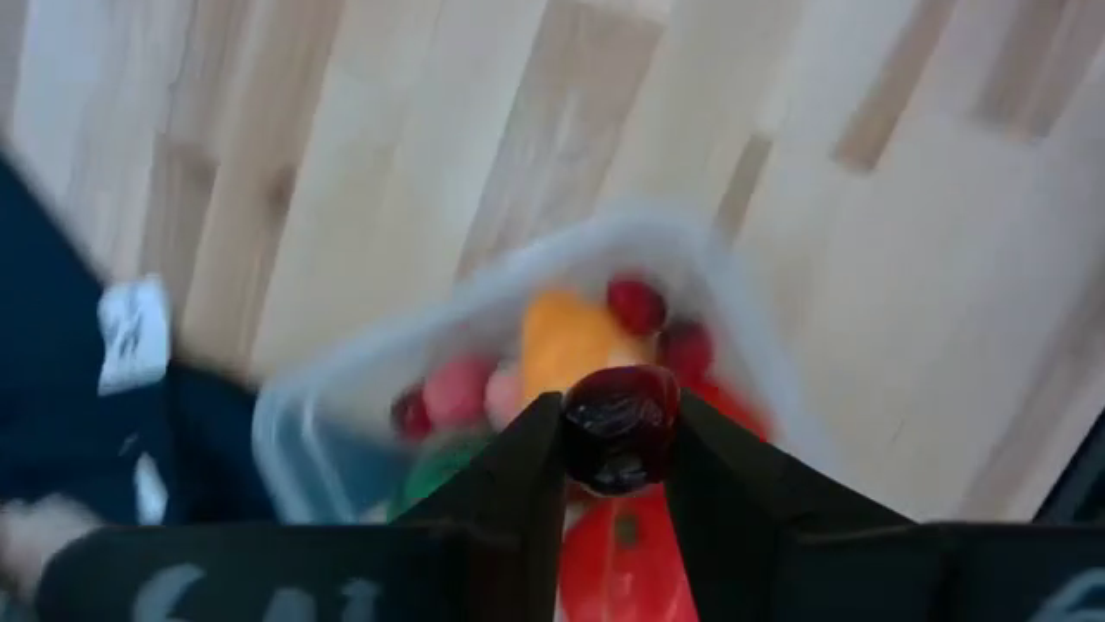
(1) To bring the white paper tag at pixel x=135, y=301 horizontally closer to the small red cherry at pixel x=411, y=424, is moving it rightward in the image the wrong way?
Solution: No
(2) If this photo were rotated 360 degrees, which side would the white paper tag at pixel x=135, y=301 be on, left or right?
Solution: Left
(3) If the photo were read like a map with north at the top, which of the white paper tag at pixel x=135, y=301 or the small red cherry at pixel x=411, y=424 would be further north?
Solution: The white paper tag
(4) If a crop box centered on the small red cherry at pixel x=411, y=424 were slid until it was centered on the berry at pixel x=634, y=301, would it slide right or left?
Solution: Right
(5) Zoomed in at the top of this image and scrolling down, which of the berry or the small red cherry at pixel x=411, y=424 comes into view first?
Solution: The berry
